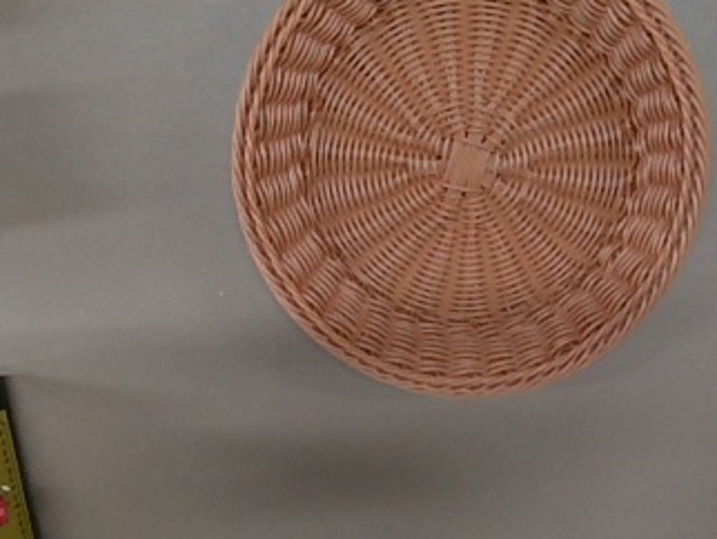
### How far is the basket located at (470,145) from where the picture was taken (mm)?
584 mm

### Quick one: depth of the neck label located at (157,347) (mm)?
can't see any neck label

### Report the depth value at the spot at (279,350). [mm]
636 mm

